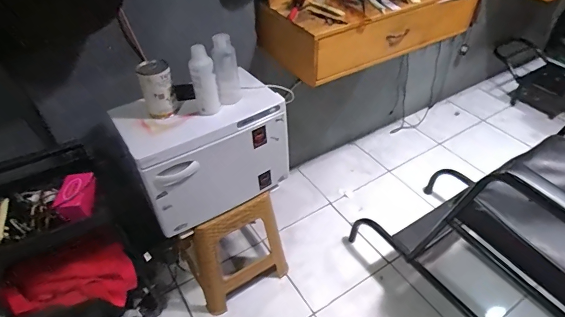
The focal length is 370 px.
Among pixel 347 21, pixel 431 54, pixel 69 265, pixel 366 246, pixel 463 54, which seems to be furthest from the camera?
pixel 463 54

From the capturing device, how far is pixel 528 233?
969 millimetres

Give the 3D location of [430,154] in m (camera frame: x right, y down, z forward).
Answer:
(0.831, -0.021, 2.070)

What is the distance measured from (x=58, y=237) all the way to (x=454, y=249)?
1.482 m

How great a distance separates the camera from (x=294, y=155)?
1.783m

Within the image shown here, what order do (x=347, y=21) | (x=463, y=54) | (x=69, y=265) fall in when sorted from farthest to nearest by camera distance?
1. (x=463, y=54)
2. (x=347, y=21)
3. (x=69, y=265)

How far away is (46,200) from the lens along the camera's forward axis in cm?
97.3

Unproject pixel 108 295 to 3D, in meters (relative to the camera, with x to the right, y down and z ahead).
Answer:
(-0.529, 0.417, 1.116)

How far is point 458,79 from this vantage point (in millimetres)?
2346

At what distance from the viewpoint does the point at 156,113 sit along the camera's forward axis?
3.310ft

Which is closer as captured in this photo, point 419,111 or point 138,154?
point 138,154

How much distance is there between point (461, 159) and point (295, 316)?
1.267 m

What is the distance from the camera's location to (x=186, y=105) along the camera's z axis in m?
1.065

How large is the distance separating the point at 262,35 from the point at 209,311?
109.2cm

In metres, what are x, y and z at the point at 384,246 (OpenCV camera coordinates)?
(0.441, 0.381, 1.592)

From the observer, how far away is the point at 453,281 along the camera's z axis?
1.551 meters

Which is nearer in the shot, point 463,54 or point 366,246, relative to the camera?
point 366,246

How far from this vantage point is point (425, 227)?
1.357m

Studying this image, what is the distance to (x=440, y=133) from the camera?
217.3cm

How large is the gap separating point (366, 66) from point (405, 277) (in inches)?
33.57

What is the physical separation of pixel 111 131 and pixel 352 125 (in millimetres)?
1411

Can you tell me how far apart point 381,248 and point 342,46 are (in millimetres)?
883

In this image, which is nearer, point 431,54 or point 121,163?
point 121,163
